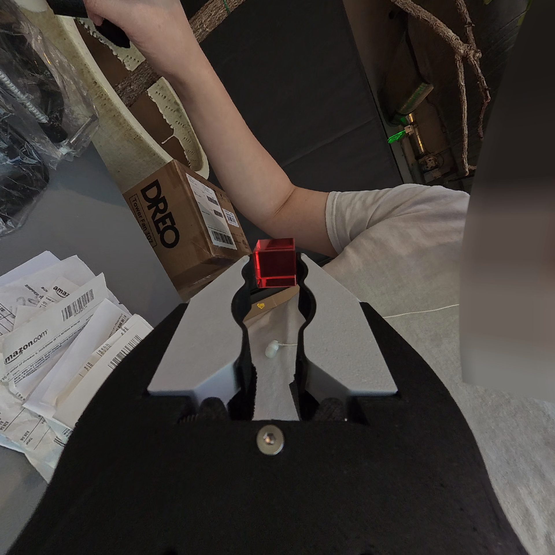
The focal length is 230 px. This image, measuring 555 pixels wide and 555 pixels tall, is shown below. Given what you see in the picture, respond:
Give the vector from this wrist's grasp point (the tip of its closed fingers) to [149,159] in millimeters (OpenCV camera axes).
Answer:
(-347, -306, 482)

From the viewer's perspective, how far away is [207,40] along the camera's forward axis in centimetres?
158.5

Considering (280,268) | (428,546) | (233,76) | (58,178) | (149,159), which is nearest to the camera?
(428,546)

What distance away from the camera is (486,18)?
1.47 metres

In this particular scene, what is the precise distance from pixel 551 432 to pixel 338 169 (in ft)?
5.87

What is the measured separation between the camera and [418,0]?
6.124 feet

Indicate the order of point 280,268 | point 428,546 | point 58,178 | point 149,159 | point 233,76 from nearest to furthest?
point 428,546
point 280,268
point 58,178
point 149,159
point 233,76

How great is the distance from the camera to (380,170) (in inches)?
65.33

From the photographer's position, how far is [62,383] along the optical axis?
0.611 feet

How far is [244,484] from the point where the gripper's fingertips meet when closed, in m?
0.12

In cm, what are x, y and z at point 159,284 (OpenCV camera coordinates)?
(-17.7, 1.1, 35.1)

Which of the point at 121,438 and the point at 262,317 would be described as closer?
the point at 121,438

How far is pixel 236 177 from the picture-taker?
0.38 meters

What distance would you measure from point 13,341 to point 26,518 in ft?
0.40

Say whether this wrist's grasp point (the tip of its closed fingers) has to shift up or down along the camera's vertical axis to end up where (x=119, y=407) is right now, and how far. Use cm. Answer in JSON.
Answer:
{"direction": "down", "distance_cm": 4.8}

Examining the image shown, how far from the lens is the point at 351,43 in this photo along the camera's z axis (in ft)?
4.83

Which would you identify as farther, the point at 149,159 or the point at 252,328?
the point at 149,159

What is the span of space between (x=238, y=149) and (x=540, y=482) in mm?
443

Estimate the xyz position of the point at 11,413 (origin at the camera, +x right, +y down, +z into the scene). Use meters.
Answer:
(-0.184, 0.094, 0.161)

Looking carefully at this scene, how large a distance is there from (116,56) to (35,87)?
0.88 metres

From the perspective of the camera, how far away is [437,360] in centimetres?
21.1

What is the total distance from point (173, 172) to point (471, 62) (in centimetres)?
91.9

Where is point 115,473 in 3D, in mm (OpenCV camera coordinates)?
(-32, 38, 46)

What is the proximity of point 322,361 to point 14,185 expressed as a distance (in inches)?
12.18

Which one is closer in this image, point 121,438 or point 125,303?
point 121,438

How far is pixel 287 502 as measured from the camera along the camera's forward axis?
4.2cm

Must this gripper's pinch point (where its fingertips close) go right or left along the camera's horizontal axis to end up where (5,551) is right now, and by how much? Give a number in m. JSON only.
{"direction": "left", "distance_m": 0.172}
